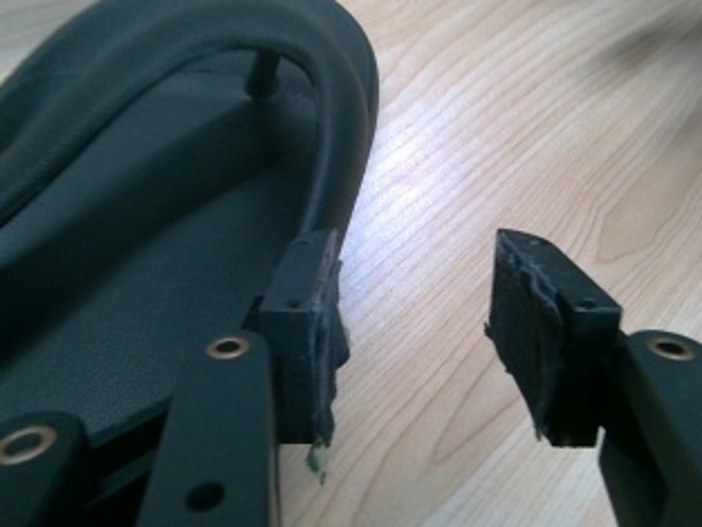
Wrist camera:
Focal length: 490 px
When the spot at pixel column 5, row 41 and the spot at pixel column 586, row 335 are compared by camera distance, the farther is the spot at pixel column 5, row 41.
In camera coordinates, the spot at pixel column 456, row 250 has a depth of 7.2in.
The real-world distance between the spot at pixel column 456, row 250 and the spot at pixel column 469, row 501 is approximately 3.4in.
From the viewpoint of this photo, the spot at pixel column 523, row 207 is 7.8in away.
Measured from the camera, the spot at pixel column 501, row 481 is 5.9in away.
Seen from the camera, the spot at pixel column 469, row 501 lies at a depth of 5.7in.
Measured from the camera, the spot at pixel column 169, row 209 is 6.4in away.
